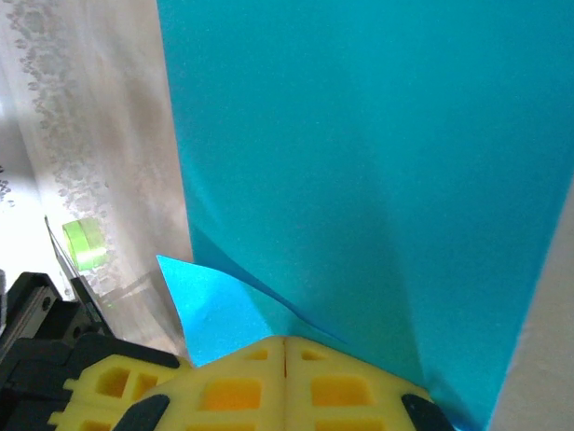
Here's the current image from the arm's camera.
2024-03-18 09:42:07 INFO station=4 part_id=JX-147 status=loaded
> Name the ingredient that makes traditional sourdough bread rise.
Sourdough starter (wild yeast)
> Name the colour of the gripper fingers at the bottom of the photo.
The gripper fingers are yellow.
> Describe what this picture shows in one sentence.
A yellow gripper is at a folded corner of a large blue sheet of paper lying on a pale surface, with a small green object off to the left.
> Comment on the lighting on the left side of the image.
Very bright, partly overexposed
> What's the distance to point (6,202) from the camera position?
58.2 cm
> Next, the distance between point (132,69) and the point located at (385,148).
10.9 cm
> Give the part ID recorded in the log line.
JX-147
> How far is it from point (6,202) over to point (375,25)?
70.6 cm
